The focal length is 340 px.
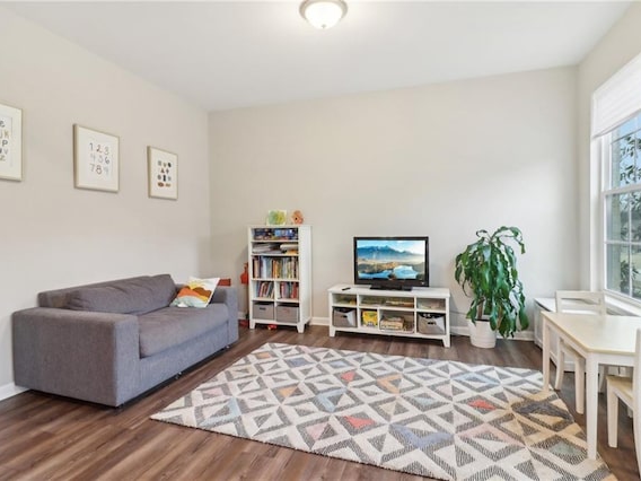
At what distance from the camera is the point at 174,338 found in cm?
269

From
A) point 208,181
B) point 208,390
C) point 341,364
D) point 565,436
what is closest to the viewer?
point 565,436

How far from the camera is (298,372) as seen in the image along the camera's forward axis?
2.90 m

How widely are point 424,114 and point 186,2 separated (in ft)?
8.71

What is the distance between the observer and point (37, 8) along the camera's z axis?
2543 millimetres

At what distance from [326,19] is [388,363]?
284cm

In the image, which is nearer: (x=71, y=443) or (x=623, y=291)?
(x=71, y=443)

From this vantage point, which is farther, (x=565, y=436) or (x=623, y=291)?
(x=623, y=291)

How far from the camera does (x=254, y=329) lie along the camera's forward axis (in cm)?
426

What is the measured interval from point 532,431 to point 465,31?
2990 millimetres

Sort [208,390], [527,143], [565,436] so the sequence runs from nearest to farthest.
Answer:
[565,436]
[208,390]
[527,143]

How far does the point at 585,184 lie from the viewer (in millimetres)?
3350

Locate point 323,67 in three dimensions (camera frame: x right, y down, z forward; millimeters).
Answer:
(31, -1773, 3500)

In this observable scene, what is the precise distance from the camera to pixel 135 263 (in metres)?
3.63

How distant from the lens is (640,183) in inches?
101

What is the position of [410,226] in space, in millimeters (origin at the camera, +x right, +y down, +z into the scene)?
(1063, -166, 4031)

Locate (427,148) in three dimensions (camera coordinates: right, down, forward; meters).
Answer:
(1.24, -1.07, 3.97)

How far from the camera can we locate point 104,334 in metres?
2.27

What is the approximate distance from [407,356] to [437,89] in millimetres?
2956

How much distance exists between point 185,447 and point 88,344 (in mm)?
1011

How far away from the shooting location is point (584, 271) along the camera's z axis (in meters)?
3.38

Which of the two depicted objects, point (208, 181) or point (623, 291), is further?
point (208, 181)

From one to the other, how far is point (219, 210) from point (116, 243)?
1610 mm
